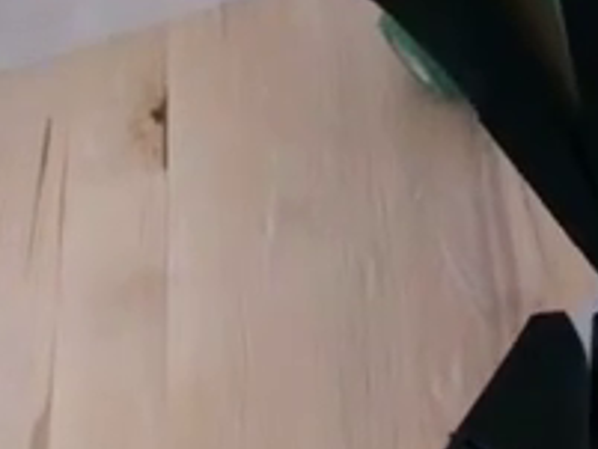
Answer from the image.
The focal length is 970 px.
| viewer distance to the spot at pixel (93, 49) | 44 cm. |
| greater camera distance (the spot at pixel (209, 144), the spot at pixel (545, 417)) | The spot at pixel (209, 144). |
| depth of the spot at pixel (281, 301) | 34 cm. |
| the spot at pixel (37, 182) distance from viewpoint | 41 cm. |
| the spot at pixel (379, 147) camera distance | 36 cm. |
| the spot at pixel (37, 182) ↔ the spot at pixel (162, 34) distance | 8 cm. |
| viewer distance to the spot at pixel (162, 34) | 43 cm. |
